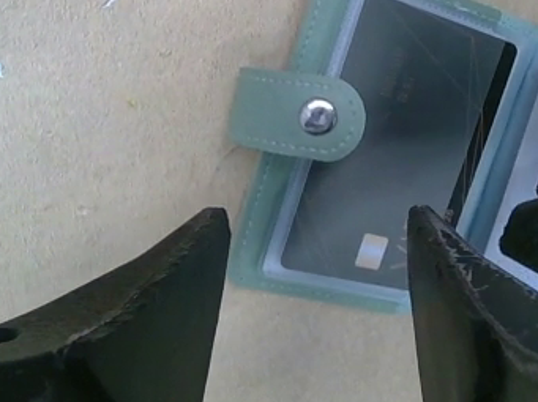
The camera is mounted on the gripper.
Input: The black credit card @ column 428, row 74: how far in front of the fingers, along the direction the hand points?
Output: 2.1 inches
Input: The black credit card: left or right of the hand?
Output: right
